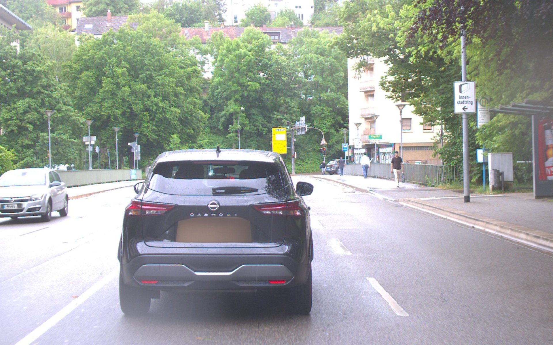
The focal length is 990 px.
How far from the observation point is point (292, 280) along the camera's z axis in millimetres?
8528

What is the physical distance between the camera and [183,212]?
8302 mm

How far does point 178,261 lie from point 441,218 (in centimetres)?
1666

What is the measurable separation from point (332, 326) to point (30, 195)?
61.3ft

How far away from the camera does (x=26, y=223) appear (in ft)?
84.2

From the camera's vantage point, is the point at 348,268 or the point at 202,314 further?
the point at 348,268

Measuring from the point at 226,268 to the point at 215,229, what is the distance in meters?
0.35

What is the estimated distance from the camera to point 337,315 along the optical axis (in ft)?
31.5

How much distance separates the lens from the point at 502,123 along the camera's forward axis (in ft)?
114

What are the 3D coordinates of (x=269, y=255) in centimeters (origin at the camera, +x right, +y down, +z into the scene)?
(-5, 74, 849)

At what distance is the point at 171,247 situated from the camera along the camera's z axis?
8.48 meters

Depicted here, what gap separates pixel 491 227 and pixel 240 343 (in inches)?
518

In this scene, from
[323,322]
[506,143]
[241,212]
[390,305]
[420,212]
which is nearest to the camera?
[241,212]

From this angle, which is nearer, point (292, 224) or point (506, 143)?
point (292, 224)

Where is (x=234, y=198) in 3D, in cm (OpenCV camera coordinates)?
(-35, 26, 854)

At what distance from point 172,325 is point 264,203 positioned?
4.46 feet

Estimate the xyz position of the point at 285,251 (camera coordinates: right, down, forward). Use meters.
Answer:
(0.09, 0.72, 8.55)

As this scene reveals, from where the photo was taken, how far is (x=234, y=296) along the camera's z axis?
335 inches

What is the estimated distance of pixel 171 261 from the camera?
27.9 feet

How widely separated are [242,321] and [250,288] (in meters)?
0.31

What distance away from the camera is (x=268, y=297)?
8473 millimetres

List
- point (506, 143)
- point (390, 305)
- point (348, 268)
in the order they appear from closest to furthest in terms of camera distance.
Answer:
point (390, 305)
point (348, 268)
point (506, 143)

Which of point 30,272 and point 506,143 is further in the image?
point 506,143
